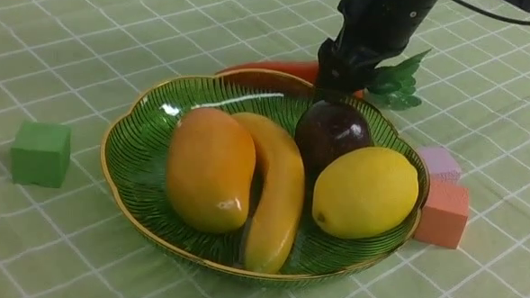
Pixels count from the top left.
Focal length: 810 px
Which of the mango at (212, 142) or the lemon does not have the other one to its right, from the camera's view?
the lemon
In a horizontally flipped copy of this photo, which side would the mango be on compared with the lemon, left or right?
right
